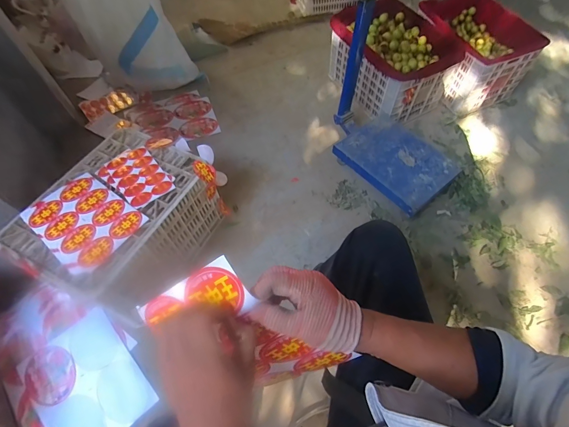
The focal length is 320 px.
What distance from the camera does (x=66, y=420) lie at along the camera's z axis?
84.9 cm

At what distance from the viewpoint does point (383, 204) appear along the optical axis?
1.160m

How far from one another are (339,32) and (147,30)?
0.795 metres

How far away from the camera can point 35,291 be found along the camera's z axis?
1043 mm

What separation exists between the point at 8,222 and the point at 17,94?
621 mm

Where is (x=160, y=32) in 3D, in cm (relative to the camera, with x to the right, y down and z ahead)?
(-51.8, -75.9, 136.1)

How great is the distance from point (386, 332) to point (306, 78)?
1.434 m

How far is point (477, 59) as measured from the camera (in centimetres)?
123.4

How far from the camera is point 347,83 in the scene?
1.152 metres

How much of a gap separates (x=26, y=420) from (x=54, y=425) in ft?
0.239

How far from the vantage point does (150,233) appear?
84.8cm

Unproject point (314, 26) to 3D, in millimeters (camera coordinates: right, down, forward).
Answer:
(178, -1095, 1844)

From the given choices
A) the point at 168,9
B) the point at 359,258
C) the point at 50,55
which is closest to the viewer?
the point at 359,258

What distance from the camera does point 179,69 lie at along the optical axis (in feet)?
4.812

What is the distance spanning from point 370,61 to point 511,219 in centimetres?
81.0

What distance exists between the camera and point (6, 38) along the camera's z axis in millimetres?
1077

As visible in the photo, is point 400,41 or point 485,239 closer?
point 485,239

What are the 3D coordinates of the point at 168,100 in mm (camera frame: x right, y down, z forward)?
(-531, -521, 1491)

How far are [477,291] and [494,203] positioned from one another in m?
0.371

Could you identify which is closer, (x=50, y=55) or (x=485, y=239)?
(x=485, y=239)

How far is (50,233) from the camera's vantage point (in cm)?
81.5

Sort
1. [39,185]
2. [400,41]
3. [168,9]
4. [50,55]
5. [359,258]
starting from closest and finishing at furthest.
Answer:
[359,258] → [39,185] → [400,41] → [50,55] → [168,9]

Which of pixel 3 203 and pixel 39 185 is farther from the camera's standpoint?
pixel 39 185
